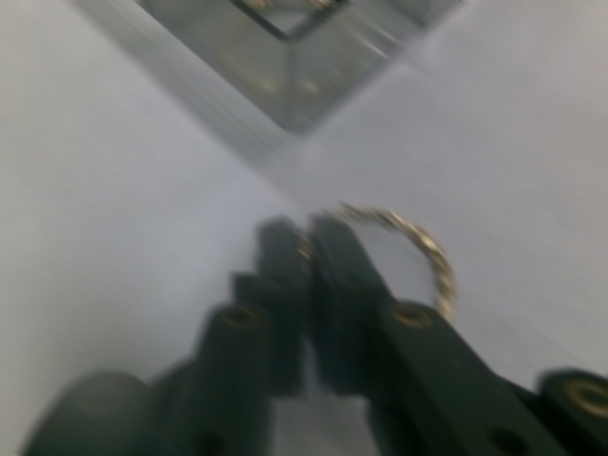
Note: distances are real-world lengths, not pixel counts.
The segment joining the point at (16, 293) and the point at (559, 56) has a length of 18.6 cm.
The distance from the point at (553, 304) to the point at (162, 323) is 10.4 cm.
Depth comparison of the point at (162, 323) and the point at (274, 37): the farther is the point at (162, 323).
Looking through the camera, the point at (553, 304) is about 11.6 cm away.
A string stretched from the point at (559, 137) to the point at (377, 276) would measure 9.5 cm.
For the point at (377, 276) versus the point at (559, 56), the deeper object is the point at (559, 56).
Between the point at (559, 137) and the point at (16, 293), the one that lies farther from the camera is the point at (559, 137).
